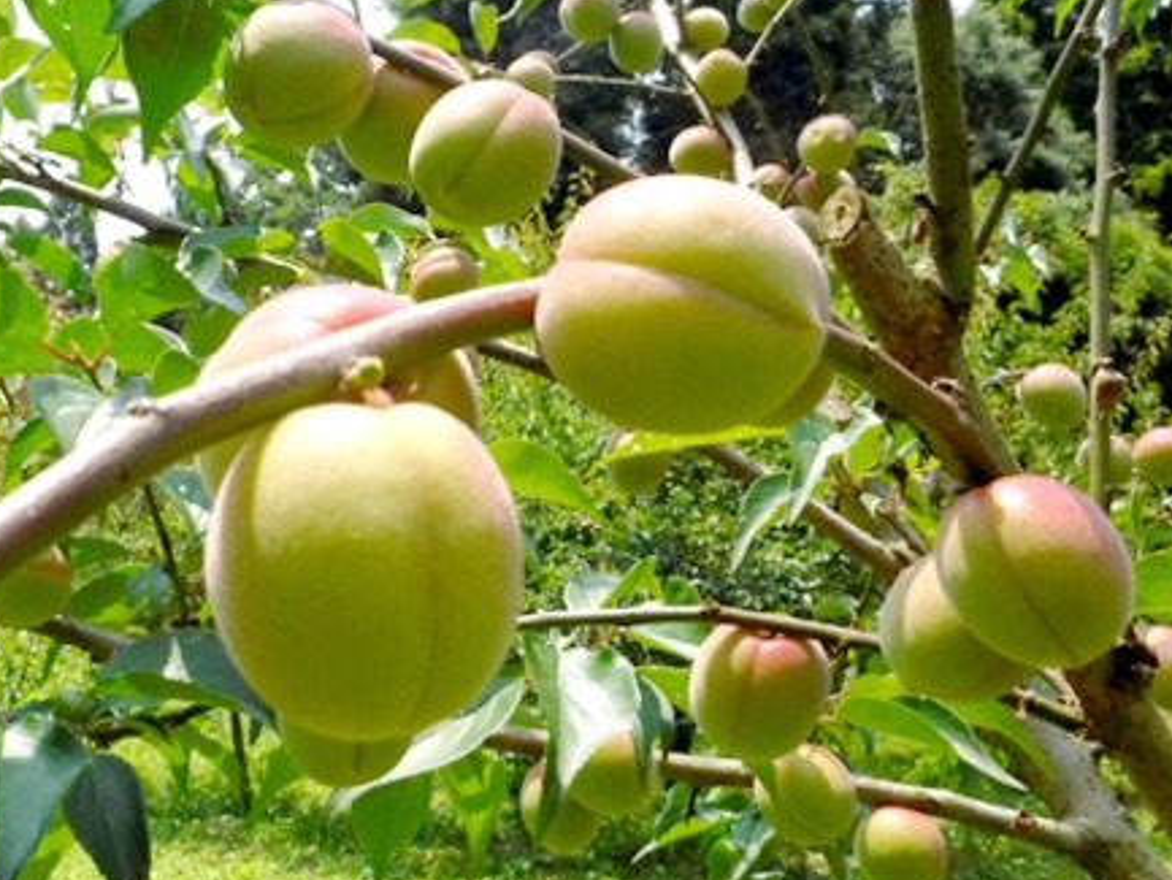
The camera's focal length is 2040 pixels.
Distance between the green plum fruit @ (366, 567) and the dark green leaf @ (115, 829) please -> around 14.5 cm
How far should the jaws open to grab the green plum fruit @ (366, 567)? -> around 4.3 cm
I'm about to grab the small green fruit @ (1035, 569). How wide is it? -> around 3.2 cm
